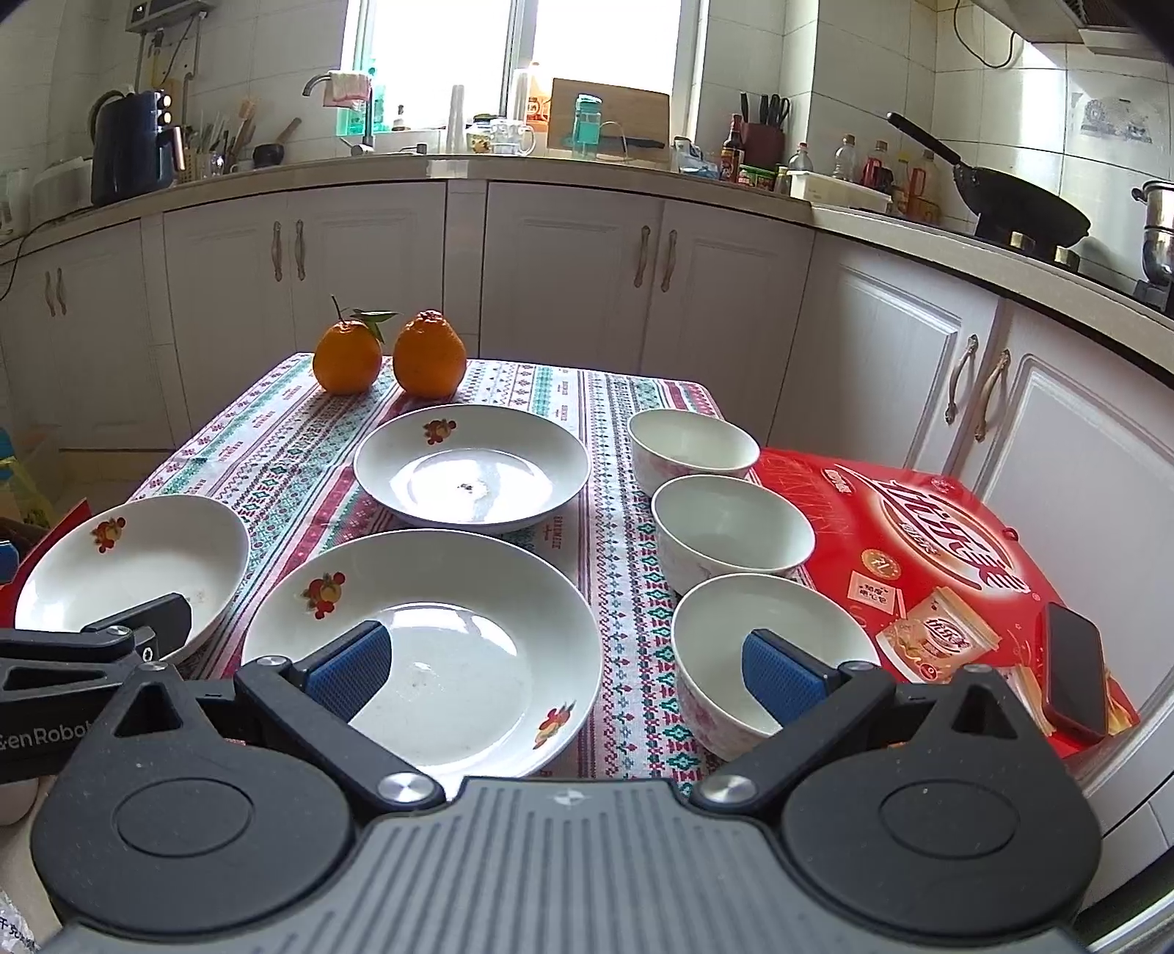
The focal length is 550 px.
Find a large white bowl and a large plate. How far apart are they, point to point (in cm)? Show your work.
Large white bowl: at (486, 468), depth ≈ 45.8 cm
Large plate: at (148, 548), depth ≈ 31.0 cm
Difference in the image plane ≈ 24.4 cm
Depth difference = 45.8 - 31.0 = 14.8 cm
Total distance = sqrt(difference in the image plane^2 + depth difference^2) = sqrt(24.4^2 + 14.8^2) = 28.5 cm
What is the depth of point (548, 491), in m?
0.428
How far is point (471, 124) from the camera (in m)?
1.268
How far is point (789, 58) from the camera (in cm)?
113.4
